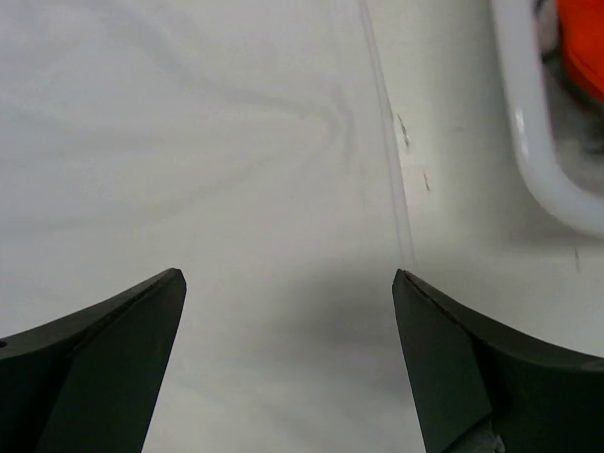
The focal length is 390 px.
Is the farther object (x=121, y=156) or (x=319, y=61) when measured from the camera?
(x=121, y=156)

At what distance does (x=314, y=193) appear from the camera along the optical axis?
0.861ft

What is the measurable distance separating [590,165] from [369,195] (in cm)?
13.3

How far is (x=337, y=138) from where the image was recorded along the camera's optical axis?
0.852 feet

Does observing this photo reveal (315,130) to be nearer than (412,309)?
No

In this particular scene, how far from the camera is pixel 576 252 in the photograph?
0.783 feet

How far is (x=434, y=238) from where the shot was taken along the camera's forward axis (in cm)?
25.1

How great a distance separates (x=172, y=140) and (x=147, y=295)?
0.611ft

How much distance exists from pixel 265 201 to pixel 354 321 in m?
0.101

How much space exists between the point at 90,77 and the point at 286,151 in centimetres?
15.6

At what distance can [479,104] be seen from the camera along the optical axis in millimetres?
246

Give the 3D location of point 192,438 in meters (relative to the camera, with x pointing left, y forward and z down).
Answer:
(0.080, 0.278, 0.155)

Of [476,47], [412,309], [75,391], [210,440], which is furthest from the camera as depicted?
[210,440]

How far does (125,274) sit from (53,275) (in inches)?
2.36

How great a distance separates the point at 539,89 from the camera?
5.90 inches

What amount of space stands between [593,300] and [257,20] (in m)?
0.283

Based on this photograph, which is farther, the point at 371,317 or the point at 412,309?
the point at 371,317

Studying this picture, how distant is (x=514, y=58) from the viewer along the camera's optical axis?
0.150m

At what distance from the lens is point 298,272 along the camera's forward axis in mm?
265

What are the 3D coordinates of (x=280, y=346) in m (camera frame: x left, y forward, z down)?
(0.015, 0.267, 0.083)

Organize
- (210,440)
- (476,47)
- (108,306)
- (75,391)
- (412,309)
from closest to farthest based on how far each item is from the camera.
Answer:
1. (75,391)
2. (108,306)
3. (412,309)
4. (476,47)
5. (210,440)

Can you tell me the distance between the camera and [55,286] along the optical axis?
0.292m

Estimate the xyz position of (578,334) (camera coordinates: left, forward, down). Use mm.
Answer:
(-174, 239, 68)
